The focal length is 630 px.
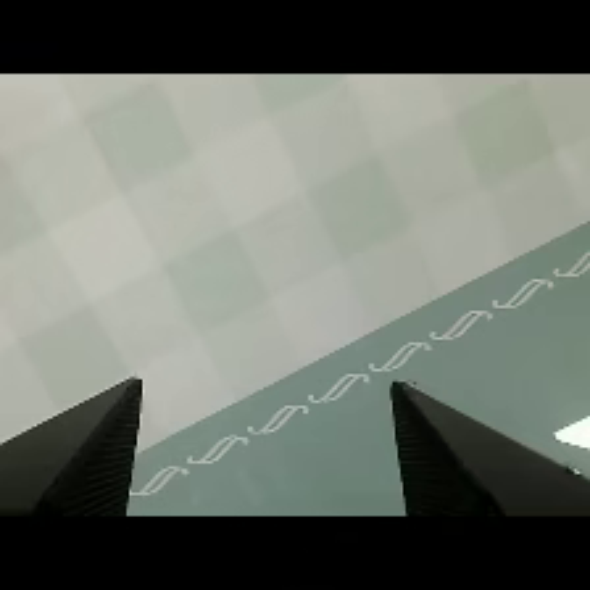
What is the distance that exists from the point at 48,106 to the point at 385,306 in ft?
0.61

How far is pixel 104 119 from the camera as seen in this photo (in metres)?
0.29

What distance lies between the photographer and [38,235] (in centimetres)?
29.9

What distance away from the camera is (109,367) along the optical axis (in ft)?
1.03

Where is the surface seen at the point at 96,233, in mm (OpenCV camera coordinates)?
(-85, -34, 301)

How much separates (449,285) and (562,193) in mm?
73

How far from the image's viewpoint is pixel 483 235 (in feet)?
1.04

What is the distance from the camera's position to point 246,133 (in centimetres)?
29.8

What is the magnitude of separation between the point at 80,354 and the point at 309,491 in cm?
13.8

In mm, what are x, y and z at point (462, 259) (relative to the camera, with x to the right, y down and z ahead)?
(94, -23, 319)

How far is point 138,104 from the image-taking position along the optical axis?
29.2cm

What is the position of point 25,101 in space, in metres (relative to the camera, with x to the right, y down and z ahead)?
(-0.114, -0.093, 0.287)

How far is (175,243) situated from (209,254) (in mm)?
17

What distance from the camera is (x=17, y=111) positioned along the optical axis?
0.29 metres

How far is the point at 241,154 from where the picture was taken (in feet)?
0.98

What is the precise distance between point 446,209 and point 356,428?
120 mm

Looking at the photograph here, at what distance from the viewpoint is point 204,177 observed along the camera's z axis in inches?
11.83

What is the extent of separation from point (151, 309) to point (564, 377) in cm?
21.9
